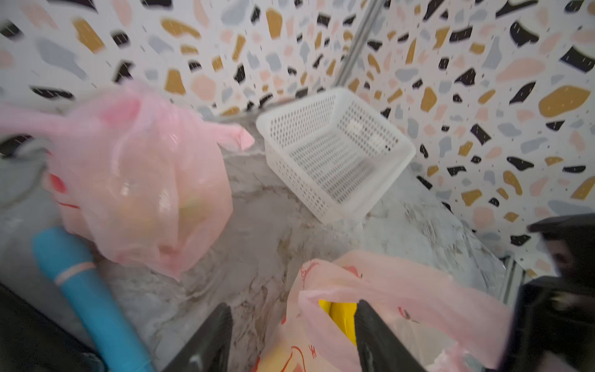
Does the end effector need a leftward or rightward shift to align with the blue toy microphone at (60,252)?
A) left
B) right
A

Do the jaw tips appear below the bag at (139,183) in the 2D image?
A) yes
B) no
A

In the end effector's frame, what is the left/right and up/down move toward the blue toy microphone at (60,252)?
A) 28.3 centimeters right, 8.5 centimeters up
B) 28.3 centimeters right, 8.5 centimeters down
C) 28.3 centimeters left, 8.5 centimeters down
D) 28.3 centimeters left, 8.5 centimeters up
C

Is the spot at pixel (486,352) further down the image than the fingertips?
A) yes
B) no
A

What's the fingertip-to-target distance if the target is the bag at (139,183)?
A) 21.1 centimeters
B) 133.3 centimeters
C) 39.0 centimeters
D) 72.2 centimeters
A

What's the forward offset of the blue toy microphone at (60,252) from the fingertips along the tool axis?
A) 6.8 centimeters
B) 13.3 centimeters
B

